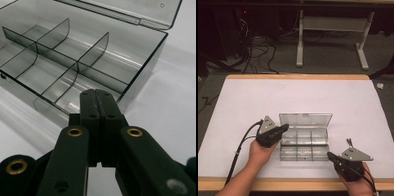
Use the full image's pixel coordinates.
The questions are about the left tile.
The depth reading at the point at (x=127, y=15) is 0.181 m.
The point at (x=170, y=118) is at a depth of 0.167 m.
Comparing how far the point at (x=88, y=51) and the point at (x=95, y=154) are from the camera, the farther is the point at (x=88, y=51).
